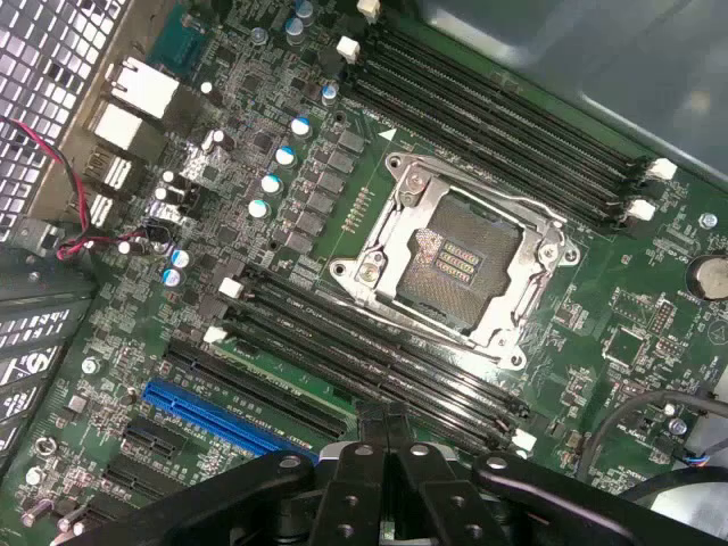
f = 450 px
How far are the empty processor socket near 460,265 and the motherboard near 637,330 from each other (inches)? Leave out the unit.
3.8
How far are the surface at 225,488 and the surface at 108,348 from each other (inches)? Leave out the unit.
6.4
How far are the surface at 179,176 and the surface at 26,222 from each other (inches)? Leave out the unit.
2.6
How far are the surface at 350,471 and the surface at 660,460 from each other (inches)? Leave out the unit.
8.2
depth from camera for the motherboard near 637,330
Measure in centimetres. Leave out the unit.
22.4
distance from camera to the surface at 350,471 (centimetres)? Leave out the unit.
9.6
